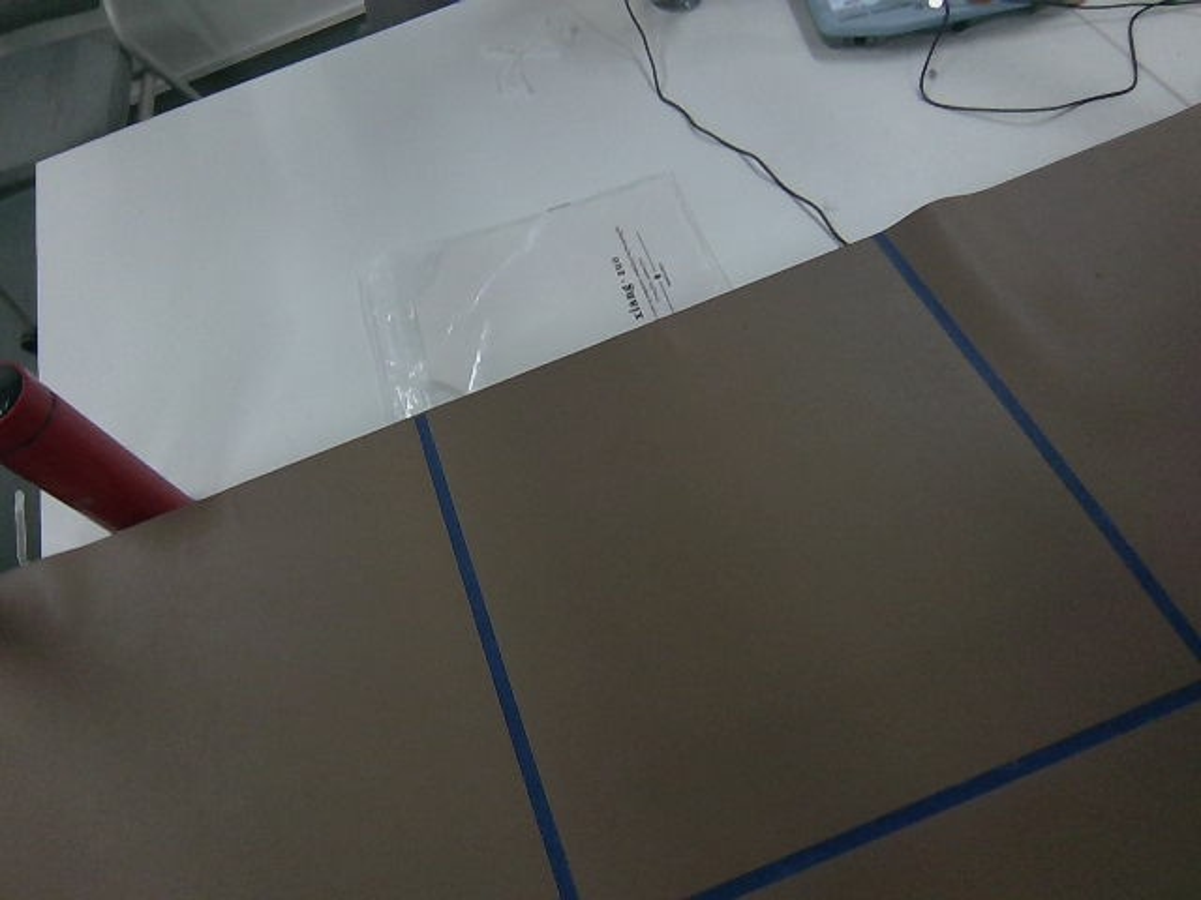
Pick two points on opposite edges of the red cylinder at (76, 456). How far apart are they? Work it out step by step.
Actual size ≈ 6.1 cm
Endpoints: (48, 493), (99, 428)
Size in pixels = √((99 − 48)² + (493 − 428)²) = 83 px
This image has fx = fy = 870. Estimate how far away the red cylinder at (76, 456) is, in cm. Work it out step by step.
Depth = focal length × actual size ÷ size in pixels = 870 × 6.1 ÷ 83 = 63.9 cm
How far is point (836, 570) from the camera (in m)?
0.577
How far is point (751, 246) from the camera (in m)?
0.859
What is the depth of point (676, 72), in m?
1.007
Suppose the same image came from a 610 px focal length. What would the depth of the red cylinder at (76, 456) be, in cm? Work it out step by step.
Depth = focal length × actual size ÷ size in pixels = 610 × 6.1 ÷ 83 = 44.8 cm
